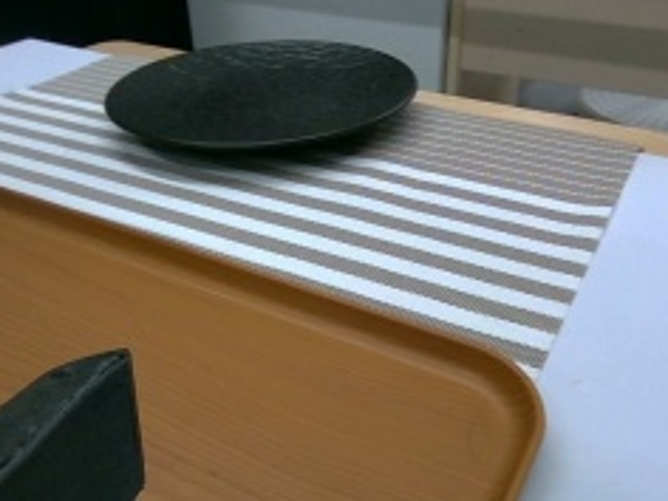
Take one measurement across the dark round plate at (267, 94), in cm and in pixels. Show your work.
Physical size: about 20.1 cm
Opposite edges: (105, 106), (413, 85)
Size in the image = sqrt((413 - 105)^2 + (106 - 85)^2) = 309 px
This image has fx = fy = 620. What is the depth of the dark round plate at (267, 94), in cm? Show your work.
Depth = focal length * physical size / size in the image = 620 * 20.1 / 309 = 40.3 cm
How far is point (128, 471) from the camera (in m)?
0.083
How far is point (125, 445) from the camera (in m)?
0.081
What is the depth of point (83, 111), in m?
0.444
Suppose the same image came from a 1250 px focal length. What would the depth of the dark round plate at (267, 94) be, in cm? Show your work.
Depth = focal length * physical size / size in the image = 1250 * 20.1 / 309 = 81.3 cm
